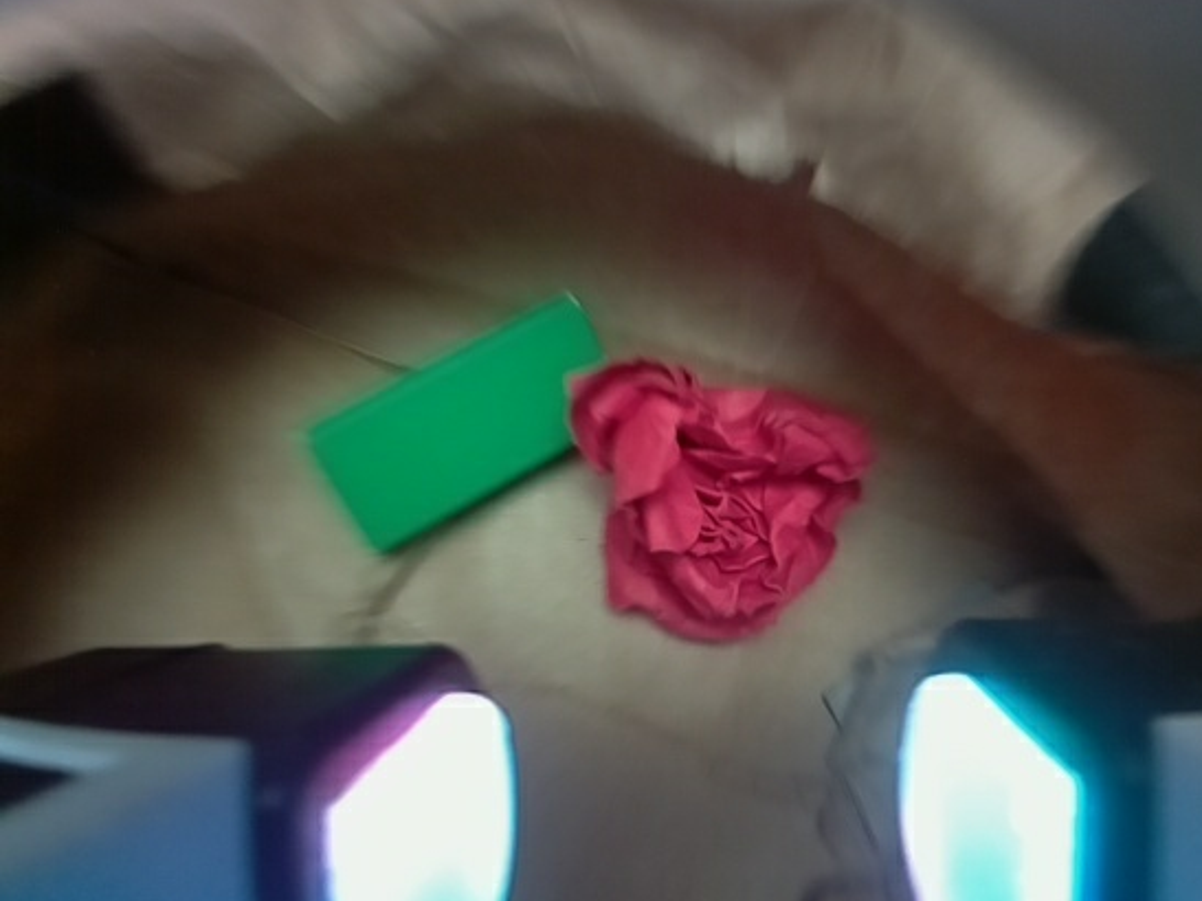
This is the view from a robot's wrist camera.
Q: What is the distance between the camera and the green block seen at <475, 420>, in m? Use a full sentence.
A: From the lens, the green block seen at <475, 420> is about 0.154 m away.
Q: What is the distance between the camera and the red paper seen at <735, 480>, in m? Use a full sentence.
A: From the lens, the red paper seen at <735, 480> is about 0.153 m away.
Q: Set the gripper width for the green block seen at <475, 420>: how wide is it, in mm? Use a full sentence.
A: A gripper closing on the green block seen at <475, 420> needs an opening of about 30 mm.
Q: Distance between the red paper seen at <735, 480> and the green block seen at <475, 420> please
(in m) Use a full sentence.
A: The estimated distance from the green block seen at <475, 420> to the red paper seen at <735, 480> is 0.056 m.
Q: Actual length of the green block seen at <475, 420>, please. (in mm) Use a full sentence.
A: The longest side of the green block seen at <475, 420> is approximately 62 mm.
